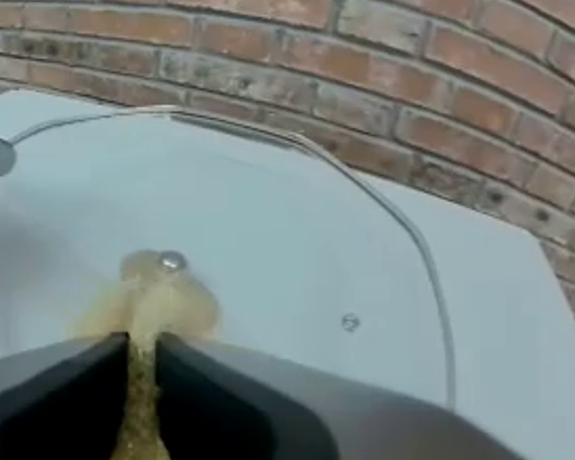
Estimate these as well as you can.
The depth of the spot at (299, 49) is 0.418 meters.
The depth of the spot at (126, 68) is 0.438 meters.
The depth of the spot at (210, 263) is 0.250 meters.
